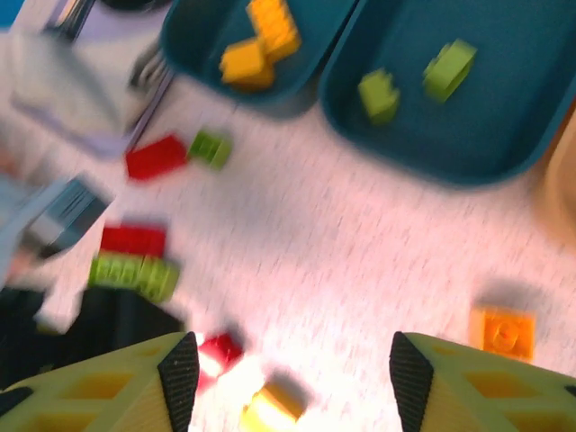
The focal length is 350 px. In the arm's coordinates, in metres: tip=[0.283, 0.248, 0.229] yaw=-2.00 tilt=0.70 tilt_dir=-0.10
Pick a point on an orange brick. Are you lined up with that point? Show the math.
Orange brick: at (502, 332)
Going straight down, the gripper lands at: (360, 308)
Gap right in the image: about 0.098 m
Gap up in the image: about -0.014 m
Image right, in the arm's axes = (cos(yaw), sin(yaw)) = (cos(-2.00), sin(-2.00)) = (-0.416, -0.909)
Image up, in the arm's axes = (-sin(yaw), cos(yaw)) = (0.909, -0.416)
Move = gap right * image right + gap up * image up = 0.098 * (-0.416, -0.909) + (-0.014) * (0.909, -0.416) = (-0.053, -0.083) m
Goal = tip + move = (0.283, 0.248) + (-0.053, -0.083) = (0.230, 0.165) m
Length of the move = sqrt((-0.053)^2 + (-0.083)^2) = 0.098 m
Lined up (within 0.02 m)? 0.098 >= 0.02, so no
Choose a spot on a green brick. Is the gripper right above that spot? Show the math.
Green brick: at (446, 71)
Going straight down, the gripper lands at: (360, 308)
Gap right in the image: about 0.080 m
Gap up in the image: about 0.186 m
Image right, in the arm's axes = (cos(yaw), sin(yaw)) = (cos(-2.00), sin(-2.00)) = (-0.416, -0.909)
Image up, in the arm's axes = (-sin(yaw), cos(yaw)) = (0.909, -0.416)
Move = gap right * image right + gap up * image up = 0.080 * (-0.416, -0.909) + 0.186 * (0.909, -0.416) = (0.136, -0.150) m
Goal = tip + move = (0.283, 0.248) + (0.136, -0.150) = (0.419, 0.098) m
Length of the move = sqrt(0.136^2 + (-0.150)^2) = 0.202 m
Lined up (within 0.02 m)? 0.202 >= 0.02, so no
